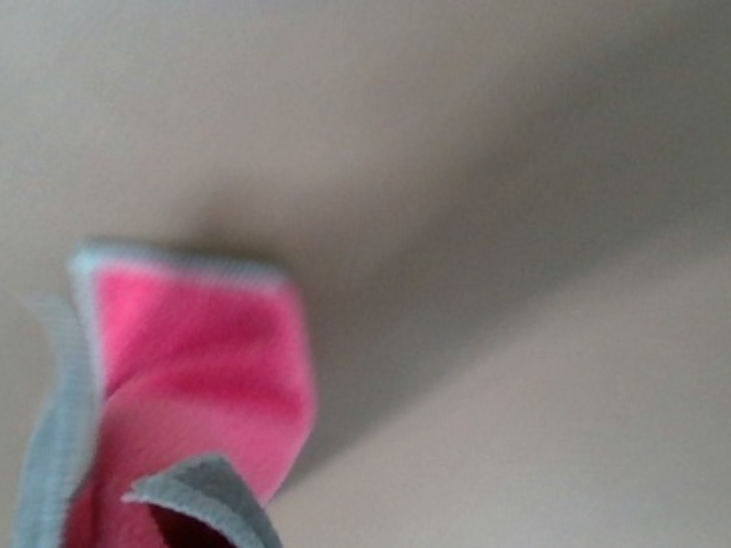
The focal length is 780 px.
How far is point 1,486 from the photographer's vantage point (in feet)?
1.00

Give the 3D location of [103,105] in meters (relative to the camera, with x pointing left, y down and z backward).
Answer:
(0.078, -0.050, -0.235)

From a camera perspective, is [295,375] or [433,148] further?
[295,375]

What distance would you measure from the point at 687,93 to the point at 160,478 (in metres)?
0.19

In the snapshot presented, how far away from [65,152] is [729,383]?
247 mm

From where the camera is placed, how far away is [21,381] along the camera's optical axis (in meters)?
0.28

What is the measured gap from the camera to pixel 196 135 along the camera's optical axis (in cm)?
24.1

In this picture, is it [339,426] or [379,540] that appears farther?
[379,540]

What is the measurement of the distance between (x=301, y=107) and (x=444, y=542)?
19.4 centimetres

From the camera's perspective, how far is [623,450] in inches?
12.00

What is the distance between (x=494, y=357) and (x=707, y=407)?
0.09 meters

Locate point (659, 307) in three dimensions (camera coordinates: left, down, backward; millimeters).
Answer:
(-102, 12, -275)

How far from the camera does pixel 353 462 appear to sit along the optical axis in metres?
0.30

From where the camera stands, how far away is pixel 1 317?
26.7cm

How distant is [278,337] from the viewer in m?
0.26

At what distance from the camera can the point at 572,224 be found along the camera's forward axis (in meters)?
0.26

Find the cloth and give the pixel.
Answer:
(174, 444)

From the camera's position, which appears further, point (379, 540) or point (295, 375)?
point (379, 540)
